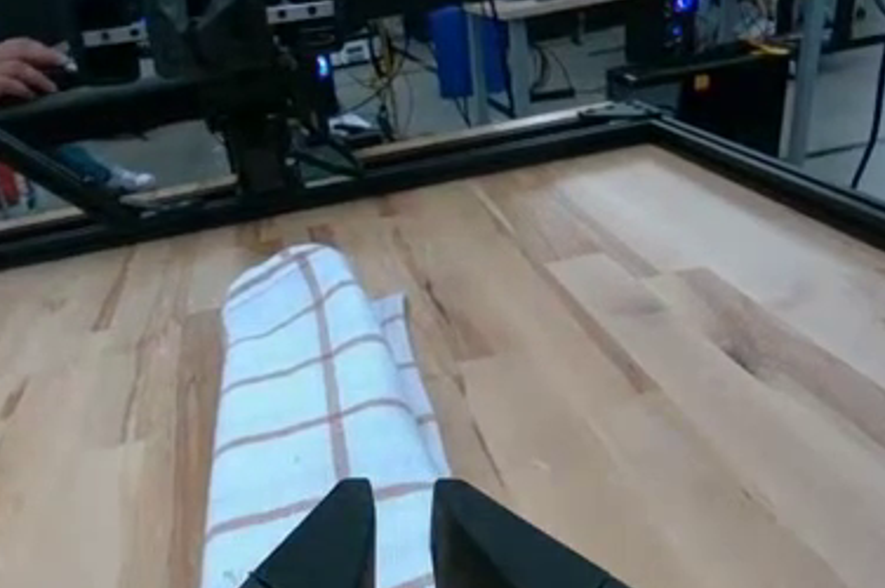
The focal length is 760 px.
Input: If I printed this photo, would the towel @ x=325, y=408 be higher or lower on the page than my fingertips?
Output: higher
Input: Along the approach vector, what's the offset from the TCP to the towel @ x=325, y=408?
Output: 24.4 cm
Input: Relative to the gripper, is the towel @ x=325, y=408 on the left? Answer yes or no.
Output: yes
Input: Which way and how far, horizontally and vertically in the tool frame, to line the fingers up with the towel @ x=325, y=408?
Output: left by 1.7 cm, then down by 8.3 cm
